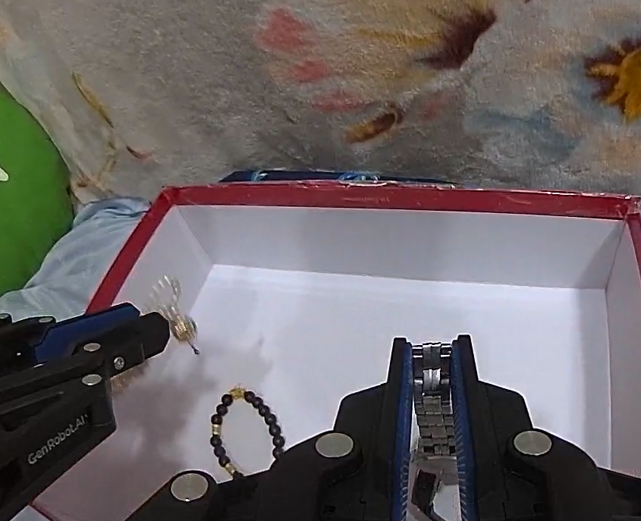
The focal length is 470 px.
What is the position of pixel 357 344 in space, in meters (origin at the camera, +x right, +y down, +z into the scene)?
(0.024, 0.057, 0.317)

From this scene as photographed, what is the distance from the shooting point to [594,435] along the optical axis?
0.226 metres

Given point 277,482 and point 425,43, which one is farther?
point 425,43

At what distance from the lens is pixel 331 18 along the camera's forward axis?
275mm

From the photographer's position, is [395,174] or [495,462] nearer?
[495,462]

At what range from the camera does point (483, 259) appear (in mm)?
293

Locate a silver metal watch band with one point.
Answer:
(431, 412)

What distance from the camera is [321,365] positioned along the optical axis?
1.033 ft

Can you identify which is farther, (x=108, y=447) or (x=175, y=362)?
(x=175, y=362)

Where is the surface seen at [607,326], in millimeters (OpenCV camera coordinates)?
(183, 46, 262)

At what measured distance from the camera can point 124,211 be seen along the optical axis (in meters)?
0.537

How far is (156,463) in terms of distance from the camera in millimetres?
300

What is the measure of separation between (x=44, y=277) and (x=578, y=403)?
0.558 meters

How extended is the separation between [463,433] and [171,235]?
1.030ft

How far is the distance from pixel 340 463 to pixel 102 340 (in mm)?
132

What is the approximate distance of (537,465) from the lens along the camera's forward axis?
66 millimetres

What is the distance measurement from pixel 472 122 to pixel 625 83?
11.5 centimetres

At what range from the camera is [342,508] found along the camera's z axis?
0.070 metres
